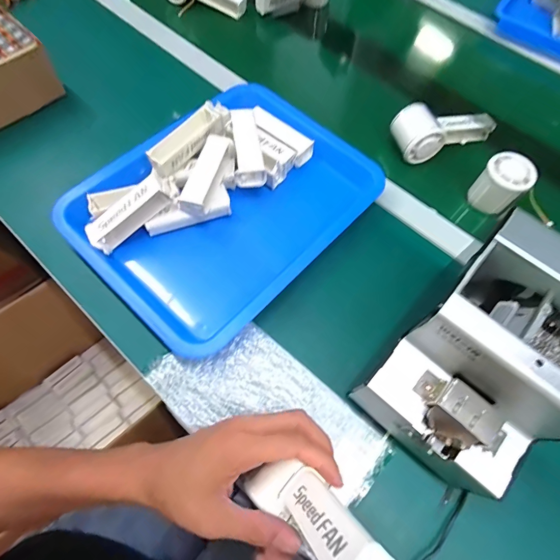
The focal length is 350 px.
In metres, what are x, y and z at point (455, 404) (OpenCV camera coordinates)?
(0.130, 0.093, 0.257)

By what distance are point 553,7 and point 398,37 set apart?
475 mm

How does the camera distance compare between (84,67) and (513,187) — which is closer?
(513,187)

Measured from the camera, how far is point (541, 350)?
0.977ft

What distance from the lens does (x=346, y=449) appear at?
0.332 meters

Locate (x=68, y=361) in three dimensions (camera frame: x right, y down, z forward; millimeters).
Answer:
(-594, 228, 974)

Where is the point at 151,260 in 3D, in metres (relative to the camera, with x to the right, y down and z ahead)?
(-0.160, -0.025, 0.434)

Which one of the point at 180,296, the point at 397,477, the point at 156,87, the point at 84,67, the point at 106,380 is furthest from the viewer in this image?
the point at 106,380

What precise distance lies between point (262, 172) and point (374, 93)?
0.833m

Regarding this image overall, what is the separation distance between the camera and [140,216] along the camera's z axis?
1.256 feet

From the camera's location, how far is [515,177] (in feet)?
1.403

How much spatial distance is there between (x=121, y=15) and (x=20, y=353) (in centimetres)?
81.8

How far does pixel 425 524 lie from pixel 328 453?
12.8 cm

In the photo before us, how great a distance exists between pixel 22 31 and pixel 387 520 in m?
0.712

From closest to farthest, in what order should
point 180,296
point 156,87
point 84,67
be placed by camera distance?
point 180,296
point 84,67
point 156,87

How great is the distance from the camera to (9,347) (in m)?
0.852

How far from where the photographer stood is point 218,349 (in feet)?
1.195

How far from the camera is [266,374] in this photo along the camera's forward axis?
0.357 meters

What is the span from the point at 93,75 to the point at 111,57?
53 millimetres

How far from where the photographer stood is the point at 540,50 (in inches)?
25.63

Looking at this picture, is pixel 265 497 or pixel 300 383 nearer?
pixel 265 497

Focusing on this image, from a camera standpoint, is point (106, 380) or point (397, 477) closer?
point (397, 477)

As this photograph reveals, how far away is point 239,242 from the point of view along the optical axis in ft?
1.564
